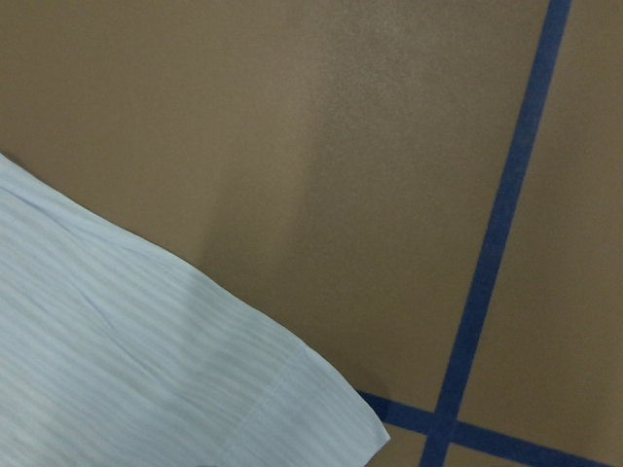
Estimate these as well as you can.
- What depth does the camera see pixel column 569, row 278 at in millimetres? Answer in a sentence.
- The depth at pixel column 569, row 278 is 196 millimetres.
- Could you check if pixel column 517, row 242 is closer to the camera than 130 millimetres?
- No.
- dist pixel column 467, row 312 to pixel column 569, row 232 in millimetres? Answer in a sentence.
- The segment joining pixel column 467, row 312 and pixel column 569, row 232 has a length of 58 millimetres.
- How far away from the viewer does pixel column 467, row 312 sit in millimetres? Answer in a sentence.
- In camera coordinates, pixel column 467, row 312 has a depth of 194 millimetres.
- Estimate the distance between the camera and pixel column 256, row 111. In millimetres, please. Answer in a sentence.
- Measured from the camera, pixel column 256, row 111 is 199 millimetres away.
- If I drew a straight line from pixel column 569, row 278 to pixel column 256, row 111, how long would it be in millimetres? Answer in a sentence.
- The vector from pixel column 569, row 278 to pixel column 256, row 111 has a length of 156 millimetres.
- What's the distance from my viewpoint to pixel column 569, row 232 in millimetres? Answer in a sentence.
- Along the camera's viewing axis, pixel column 569, row 232 is 197 millimetres out.
